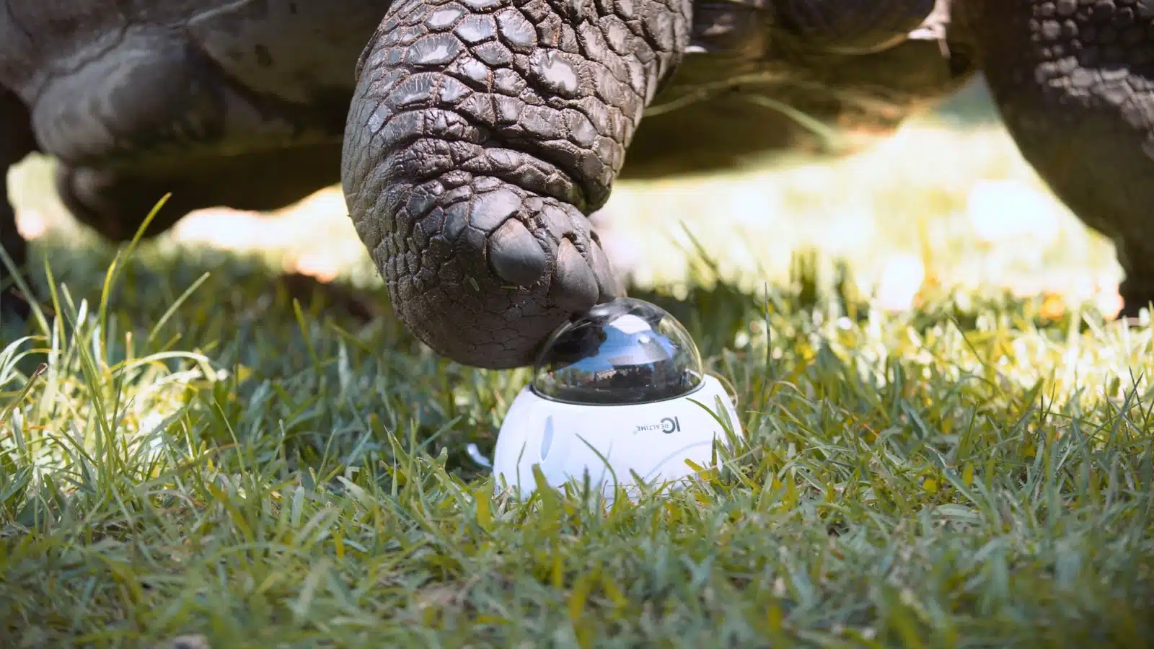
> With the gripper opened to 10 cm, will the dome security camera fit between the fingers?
No
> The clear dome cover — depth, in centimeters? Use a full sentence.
The clear dome cover sits 90.1 cm from the camera.
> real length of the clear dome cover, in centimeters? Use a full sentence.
Physically, the clear dome cover is about 9.6 cm in length.
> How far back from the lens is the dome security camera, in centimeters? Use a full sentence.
From the lens, the dome security camera is about 88.9 cm away.
